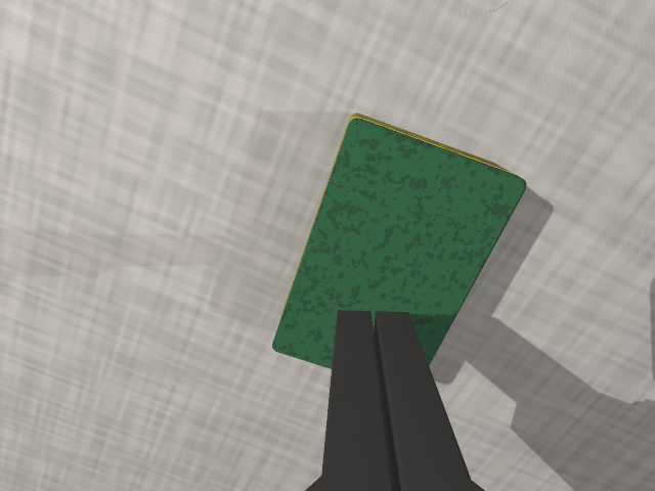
[INFO] point <629, 259>/point <374, 275> closer to camera: point <374, 275>
[INFO] closest between the sponge at <395, 236> and point <101, 186>: the sponge at <395, 236>
[INFO] distance from the sponge at <395, 236> to point <374, 275>: 1.5 centimeters
[INFO] point <381, 113> camera depth: 14.0 centimeters
[INFO] point <429, 28> depth value: 13.0 centimeters
[INFO] measured distance point <318, 341> to point <381, 113>: 8.4 centimeters
[INFO] camera depth of point <18, 112>: 14.8 centimeters
